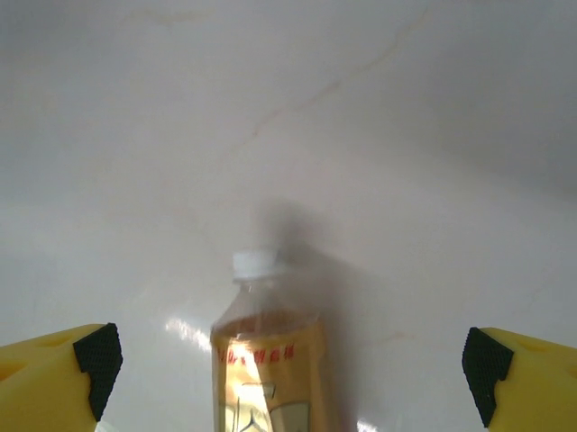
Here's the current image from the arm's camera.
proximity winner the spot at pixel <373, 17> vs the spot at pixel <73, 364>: The spot at pixel <73, 364>
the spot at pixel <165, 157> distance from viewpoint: 10.9 in
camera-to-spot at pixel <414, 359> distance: 8.4 in
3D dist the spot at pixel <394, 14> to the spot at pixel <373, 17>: 0.5 in
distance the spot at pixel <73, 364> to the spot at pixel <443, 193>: 7.9 in
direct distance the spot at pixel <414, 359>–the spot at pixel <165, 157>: 8.9 in
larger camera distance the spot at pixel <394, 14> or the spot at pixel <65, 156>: The spot at pixel <65, 156>
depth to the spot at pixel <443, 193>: 8.4 in
